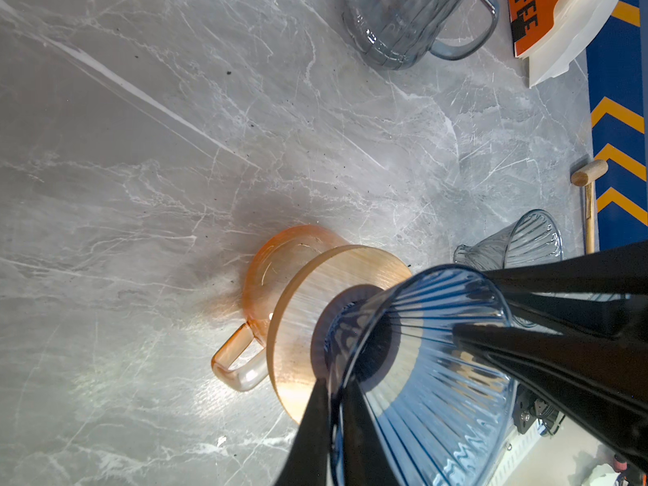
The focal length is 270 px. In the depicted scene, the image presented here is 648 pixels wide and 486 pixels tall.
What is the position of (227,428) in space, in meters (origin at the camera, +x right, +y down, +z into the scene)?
(-0.077, 0.140, 0.226)

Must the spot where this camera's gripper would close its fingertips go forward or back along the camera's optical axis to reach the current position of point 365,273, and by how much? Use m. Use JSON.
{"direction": "forward", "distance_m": 0.053}

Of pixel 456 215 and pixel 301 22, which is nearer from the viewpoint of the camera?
pixel 301 22

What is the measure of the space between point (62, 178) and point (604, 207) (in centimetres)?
83.9

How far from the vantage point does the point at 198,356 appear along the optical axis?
0.212 meters

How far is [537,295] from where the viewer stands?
125mm

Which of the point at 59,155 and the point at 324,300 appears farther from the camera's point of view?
the point at 59,155

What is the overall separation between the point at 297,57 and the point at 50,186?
0.190 metres

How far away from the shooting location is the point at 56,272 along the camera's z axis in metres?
0.173

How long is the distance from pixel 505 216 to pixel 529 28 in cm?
22.5

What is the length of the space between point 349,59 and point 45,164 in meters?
0.235

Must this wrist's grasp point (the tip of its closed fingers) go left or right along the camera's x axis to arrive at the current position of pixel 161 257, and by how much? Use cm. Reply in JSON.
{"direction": "left", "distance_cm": 11.7}

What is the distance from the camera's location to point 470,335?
0.122m

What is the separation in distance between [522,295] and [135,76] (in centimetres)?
25.6

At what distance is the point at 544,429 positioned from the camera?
0.464 metres

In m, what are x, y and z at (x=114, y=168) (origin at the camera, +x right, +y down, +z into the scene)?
(-0.135, -0.045, 0.181)

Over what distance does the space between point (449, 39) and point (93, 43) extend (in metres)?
0.332

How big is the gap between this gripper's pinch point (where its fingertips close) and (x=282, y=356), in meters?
0.046

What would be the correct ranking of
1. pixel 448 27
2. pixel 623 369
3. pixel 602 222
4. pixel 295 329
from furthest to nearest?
pixel 602 222 → pixel 448 27 → pixel 295 329 → pixel 623 369

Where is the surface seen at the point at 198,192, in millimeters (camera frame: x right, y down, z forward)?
(-91, -34, 203)

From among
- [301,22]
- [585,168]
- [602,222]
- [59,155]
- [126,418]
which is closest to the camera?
[59,155]

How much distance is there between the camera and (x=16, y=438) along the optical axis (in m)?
0.172

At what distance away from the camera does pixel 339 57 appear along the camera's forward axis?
24.4 centimetres

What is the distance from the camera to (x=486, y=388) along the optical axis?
0.435 feet

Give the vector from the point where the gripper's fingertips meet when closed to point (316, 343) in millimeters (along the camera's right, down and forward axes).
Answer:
(-7, -2, 42)

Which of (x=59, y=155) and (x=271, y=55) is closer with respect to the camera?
(x=59, y=155)

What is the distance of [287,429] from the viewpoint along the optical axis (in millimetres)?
249
